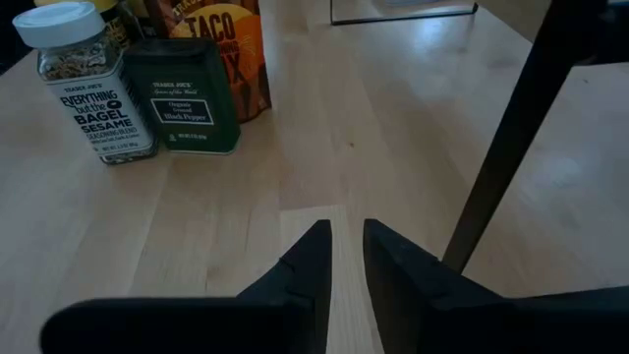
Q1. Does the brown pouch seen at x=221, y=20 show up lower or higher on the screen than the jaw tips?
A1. higher

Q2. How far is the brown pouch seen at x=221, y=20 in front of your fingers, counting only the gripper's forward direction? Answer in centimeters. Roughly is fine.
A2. around 17 centimeters

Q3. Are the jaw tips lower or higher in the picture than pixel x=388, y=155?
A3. lower

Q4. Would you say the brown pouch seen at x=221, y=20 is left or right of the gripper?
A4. left

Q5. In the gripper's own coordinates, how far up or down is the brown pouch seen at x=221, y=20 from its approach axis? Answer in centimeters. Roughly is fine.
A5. up: 8 centimeters

